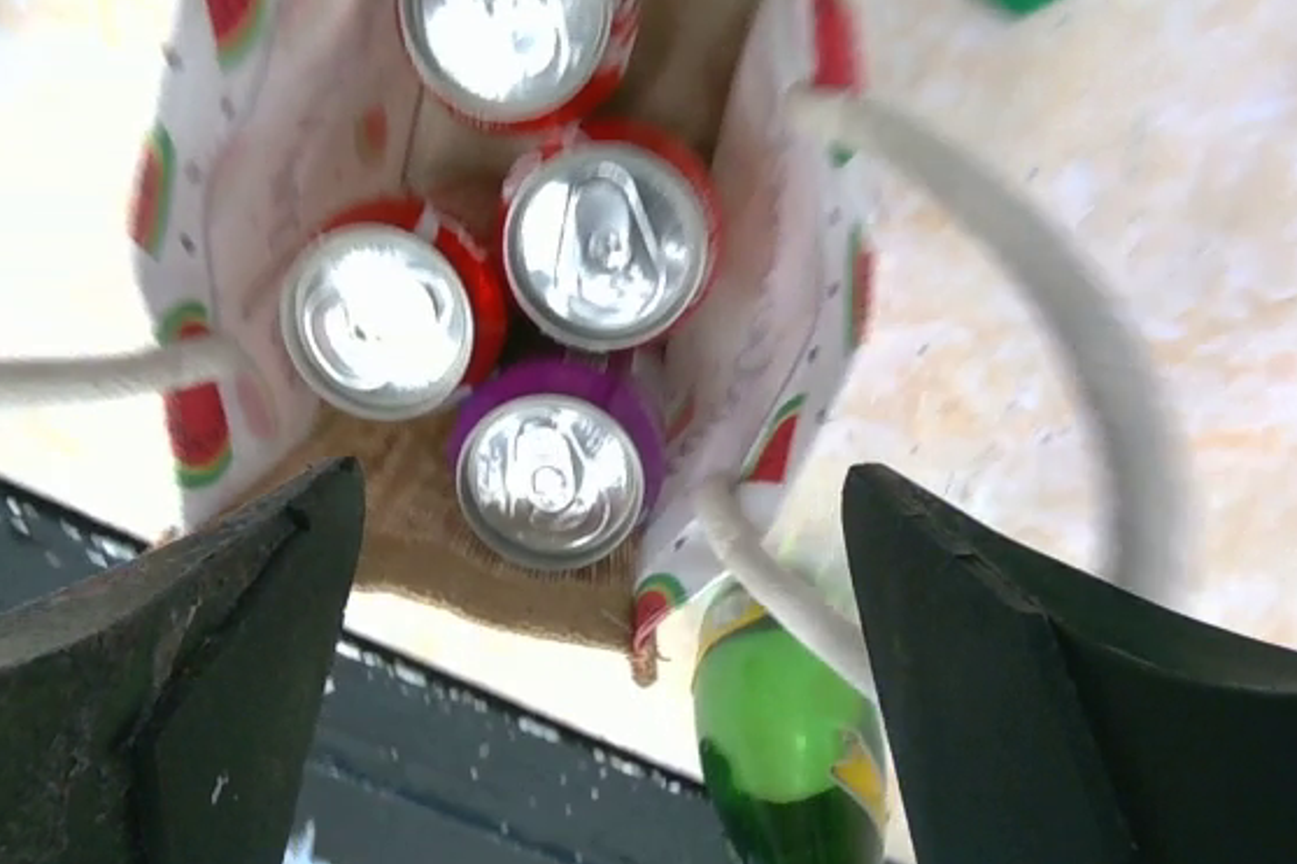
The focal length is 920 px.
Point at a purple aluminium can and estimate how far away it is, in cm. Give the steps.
Pixel: (560, 438)
Opposite edges: (557, 355), (557, 569)
Span in the image = 569 - 355 = 214 px
True span ≈ 6.3 cm
Depth = focal length × true span / span in the image = 920 × 6.3 / 214 = 27.1 cm
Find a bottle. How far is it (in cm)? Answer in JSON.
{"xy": [792, 746], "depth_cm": 29.5}
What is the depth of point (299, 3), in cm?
22.6
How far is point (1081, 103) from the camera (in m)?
0.341
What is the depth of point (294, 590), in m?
0.116
